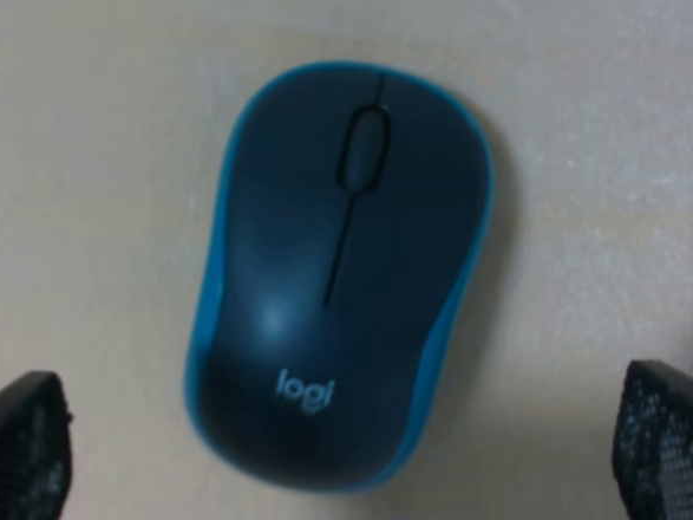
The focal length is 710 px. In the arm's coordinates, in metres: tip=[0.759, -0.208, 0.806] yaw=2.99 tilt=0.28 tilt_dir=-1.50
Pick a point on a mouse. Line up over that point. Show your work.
Mouse: at (339, 278)
Spot straight below the gripper: (343, 372)
Offset right in the image ≈ -0.001 m
Offset up in the image ≈ 0.020 m
Image right, in the arm's axes = (cos(yaw), sin(yaw)) = (cos(2.99), sin(2.99)) = (-0.989, 0.151)
Image up, in the arm's axes = (-sin(yaw), cos(yaw)) = (-0.151, -0.989)
Move = offset right × image right + offset up × image up = -0.001 × (-0.989, 0.151) + 0.020 × (-0.151, -0.989) = (-0.002, -0.020) m
Goal = tip + move = (0.759, -0.208) + (-0.002, -0.020) = (0.757, -0.228) m
Length of the move = √((-0.002)² + (-0.020)²) = 0.02010 m
Lined up before the move (within 0.02 m)? 0.02010 ≥ 0.02, so no
